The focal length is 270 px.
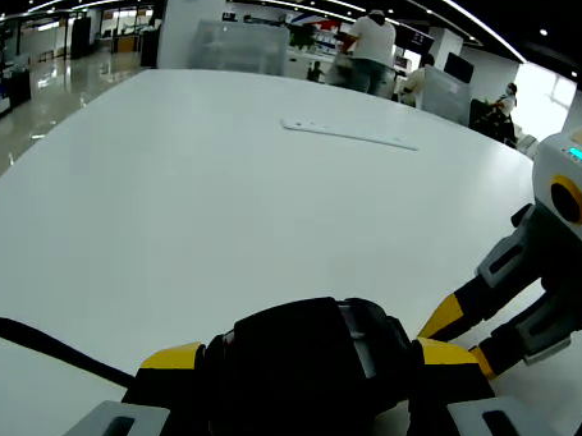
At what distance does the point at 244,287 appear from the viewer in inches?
7.40

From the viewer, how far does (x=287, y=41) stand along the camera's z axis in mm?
1184

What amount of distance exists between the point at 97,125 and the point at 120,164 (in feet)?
0.551

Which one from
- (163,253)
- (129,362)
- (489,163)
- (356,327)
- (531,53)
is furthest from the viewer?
(531,53)

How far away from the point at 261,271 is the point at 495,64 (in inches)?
303.37

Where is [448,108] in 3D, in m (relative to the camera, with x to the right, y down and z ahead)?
(0.953, -0.685, 1.370)

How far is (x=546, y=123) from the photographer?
3568mm

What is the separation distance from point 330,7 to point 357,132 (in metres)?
6.785

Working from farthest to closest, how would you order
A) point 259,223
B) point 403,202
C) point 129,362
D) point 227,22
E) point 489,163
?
point 227,22
point 489,163
point 403,202
point 259,223
point 129,362

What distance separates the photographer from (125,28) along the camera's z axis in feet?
12.411

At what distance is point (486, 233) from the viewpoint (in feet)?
1.014

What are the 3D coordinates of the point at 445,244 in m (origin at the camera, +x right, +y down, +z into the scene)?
(0.173, 0.031, 0.269)

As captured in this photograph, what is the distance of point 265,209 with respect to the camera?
26.3cm

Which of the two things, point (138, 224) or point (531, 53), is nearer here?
point (138, 224)

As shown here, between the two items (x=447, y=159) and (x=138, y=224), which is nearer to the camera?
(x=138, y=224)

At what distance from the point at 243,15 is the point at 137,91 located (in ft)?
21.495

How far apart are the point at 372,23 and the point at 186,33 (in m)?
3.641

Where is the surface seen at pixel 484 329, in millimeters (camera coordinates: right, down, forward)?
(166, 101, 179)

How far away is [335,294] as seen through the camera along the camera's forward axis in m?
0.196

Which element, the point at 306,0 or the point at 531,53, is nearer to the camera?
the point at 531,53

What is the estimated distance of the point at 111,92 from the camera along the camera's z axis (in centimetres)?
50.8

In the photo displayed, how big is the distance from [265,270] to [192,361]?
0.120 metres

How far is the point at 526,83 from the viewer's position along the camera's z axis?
3909mm
